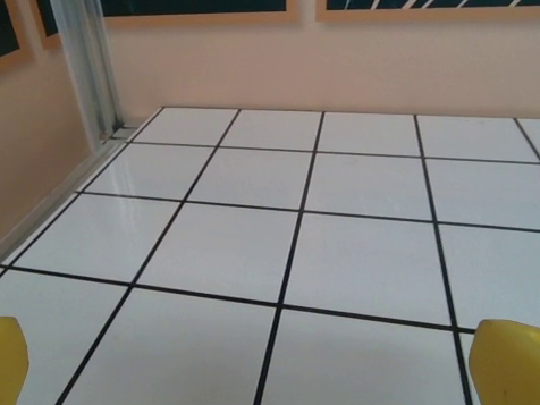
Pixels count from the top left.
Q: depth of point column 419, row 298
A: 28.2 centimeters
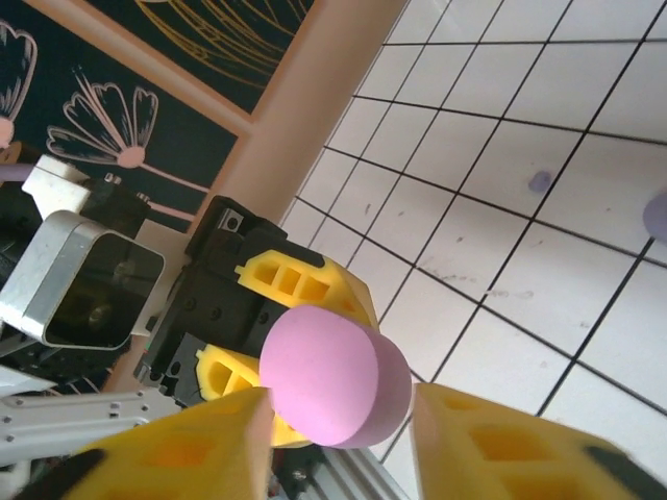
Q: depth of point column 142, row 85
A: 60.8 centimeters
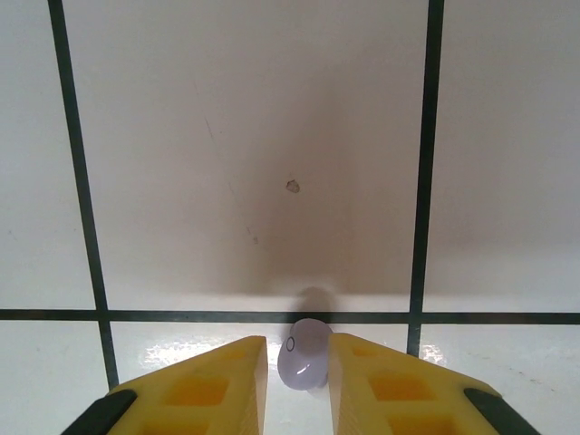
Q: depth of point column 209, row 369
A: 7.1 centimeters
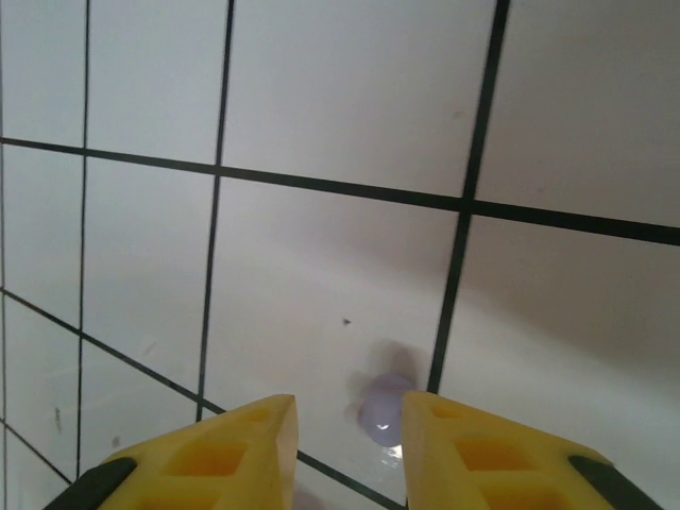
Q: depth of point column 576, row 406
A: 10.7 centimeters
